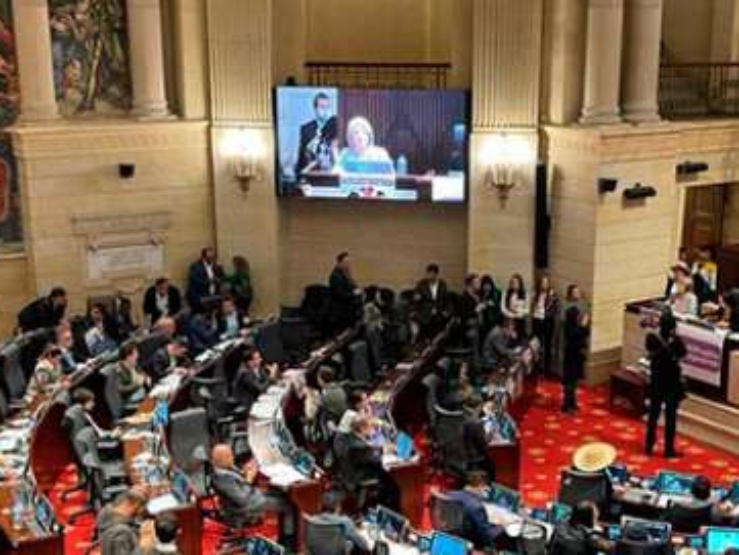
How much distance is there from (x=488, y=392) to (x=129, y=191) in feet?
24.6

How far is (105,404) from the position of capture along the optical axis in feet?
47.1

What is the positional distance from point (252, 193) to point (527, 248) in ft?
14.7

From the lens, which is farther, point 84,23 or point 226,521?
point 84,23

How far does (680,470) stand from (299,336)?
19.4 feet

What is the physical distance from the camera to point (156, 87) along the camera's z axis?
18.9 m

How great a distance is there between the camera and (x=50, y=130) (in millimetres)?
17928

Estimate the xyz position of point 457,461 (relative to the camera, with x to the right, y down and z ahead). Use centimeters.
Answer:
(99, 207, 1317)

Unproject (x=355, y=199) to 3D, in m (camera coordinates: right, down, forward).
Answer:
(-0.22, -1.24, 18.95)

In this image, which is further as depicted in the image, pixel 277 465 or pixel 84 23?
pixel 84 23

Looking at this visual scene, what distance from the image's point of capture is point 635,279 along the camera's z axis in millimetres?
18313

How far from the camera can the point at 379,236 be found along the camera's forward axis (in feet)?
63.7

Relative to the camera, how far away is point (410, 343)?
1695 centimetres

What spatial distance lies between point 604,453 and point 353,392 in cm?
437

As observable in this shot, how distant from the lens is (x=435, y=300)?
57.7ft

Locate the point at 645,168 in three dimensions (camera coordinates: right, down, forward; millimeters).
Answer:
(4216, -1652, 17981)

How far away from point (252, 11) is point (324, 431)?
26.9ft

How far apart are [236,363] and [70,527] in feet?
13.2

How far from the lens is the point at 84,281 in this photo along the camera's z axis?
18721 mm

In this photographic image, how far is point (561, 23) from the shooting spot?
17937mm
